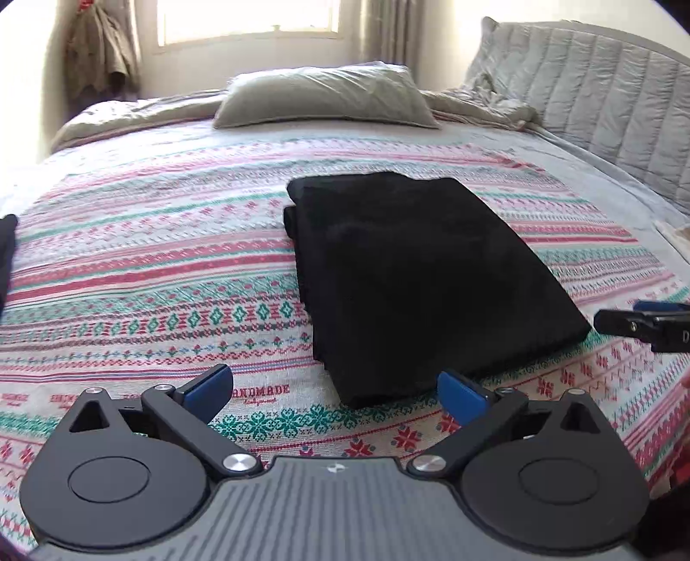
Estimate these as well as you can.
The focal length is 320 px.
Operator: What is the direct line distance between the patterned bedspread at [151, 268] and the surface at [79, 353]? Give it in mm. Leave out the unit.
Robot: 112
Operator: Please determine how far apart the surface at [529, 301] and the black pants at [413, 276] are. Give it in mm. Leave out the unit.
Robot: 103
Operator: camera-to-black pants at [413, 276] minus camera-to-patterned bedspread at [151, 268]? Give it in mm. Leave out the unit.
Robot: -44
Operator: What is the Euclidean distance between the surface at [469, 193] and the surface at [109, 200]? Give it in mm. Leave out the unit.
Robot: 525
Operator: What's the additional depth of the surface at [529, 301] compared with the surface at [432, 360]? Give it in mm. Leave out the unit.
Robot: 41
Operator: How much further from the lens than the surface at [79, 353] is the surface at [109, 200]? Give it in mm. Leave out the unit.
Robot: 210
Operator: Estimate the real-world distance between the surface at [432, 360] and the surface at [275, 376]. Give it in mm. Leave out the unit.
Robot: 98
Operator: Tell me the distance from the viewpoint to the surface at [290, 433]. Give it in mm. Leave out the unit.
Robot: 165
